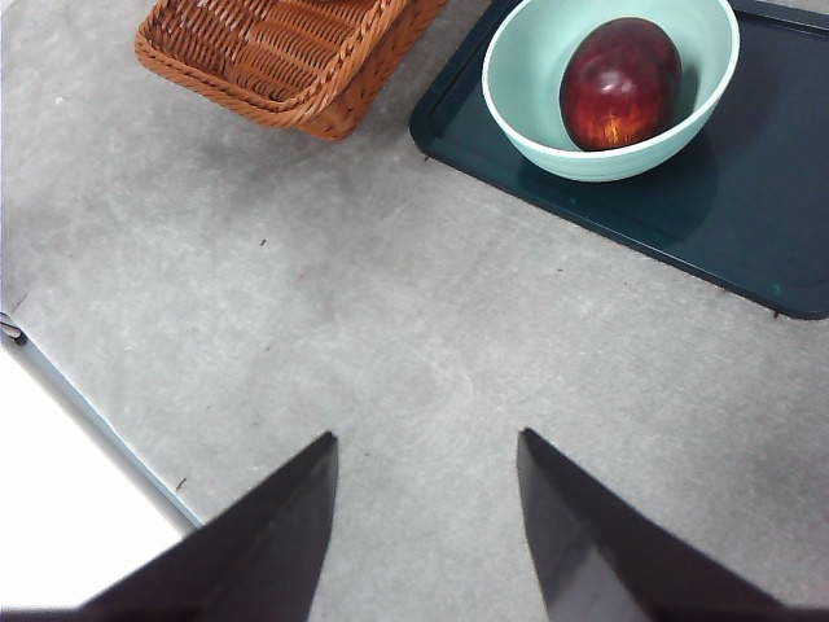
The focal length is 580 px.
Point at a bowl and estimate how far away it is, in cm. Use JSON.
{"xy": [520, 109], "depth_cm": 32.5}
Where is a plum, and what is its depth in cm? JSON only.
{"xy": [619, 84], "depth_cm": 28.2}
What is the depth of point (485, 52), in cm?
38.6
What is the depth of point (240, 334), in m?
0.37
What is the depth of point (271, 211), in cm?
39.7
